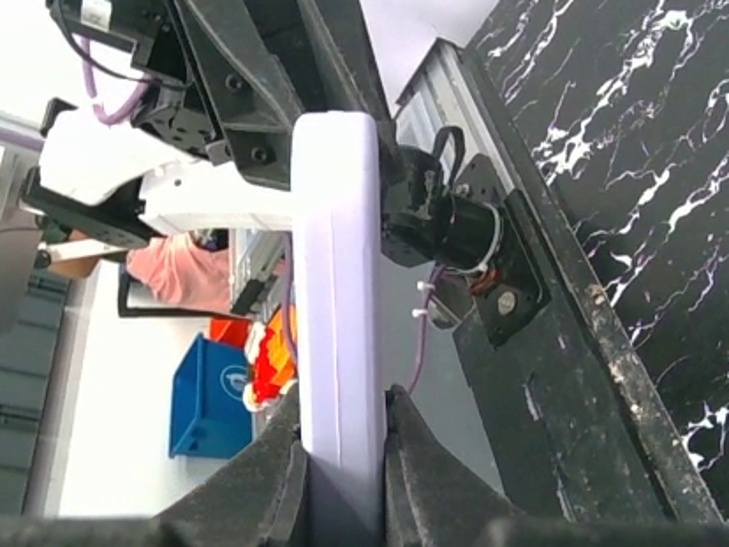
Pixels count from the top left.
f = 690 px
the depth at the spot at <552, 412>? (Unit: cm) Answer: 50.5 centimeters
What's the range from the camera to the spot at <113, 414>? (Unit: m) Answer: 2.478 meters
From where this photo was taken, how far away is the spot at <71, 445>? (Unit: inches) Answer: 91.0 inches
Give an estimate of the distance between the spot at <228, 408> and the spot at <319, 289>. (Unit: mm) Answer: 2368 millimeters
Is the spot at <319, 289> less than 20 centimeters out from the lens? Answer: Yep
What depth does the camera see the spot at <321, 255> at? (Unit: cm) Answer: 9.4 centimeters
